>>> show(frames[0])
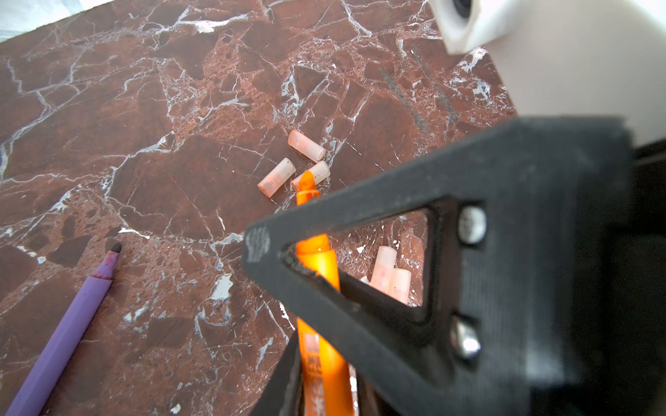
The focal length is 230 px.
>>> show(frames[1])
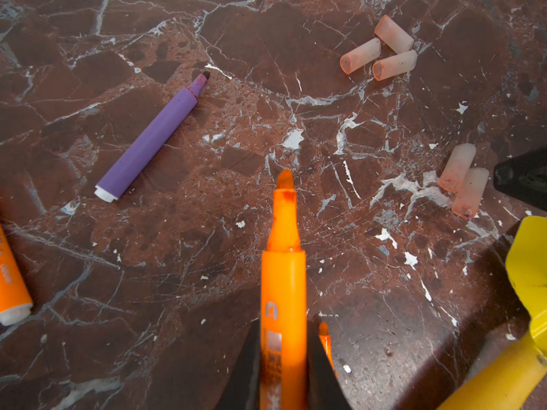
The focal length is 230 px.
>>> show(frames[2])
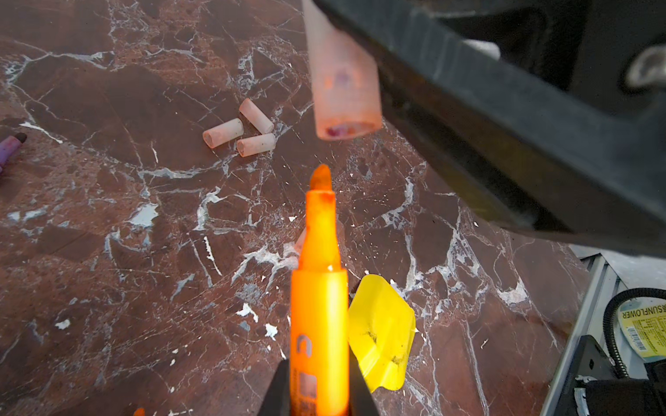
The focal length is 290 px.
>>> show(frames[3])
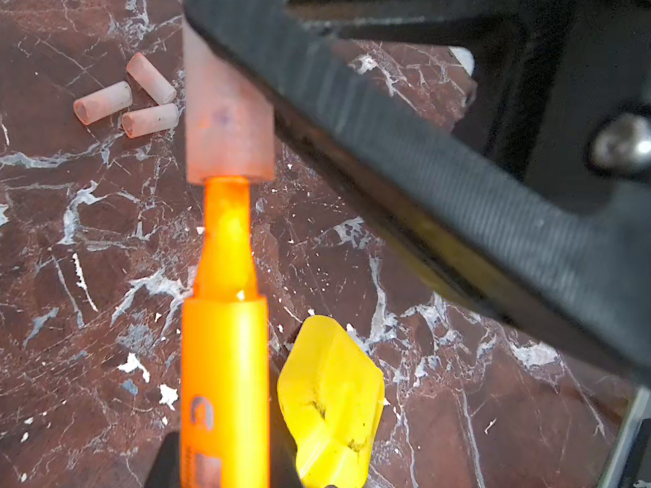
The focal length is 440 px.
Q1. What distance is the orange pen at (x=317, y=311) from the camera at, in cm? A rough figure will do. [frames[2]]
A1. 7 cm

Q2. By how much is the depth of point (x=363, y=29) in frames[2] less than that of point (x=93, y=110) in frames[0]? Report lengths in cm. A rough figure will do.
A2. 18 cm

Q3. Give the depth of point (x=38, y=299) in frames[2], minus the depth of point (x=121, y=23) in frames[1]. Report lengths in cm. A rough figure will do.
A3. -5 cm

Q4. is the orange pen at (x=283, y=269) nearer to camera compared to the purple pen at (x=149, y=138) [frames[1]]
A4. yep

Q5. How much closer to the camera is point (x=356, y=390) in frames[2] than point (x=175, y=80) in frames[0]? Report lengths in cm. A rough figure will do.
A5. 19 cm

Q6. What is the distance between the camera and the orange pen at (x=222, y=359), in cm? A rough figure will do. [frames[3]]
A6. 7 cm

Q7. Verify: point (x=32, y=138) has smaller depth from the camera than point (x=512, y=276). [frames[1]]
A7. nope

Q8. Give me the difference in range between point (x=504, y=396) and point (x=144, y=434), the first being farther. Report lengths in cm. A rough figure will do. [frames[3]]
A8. 17 cm

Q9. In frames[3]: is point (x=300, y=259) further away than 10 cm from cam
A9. yep

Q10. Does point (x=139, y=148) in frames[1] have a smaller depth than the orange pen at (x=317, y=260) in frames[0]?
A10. nope

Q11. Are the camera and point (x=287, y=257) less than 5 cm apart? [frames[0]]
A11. nope

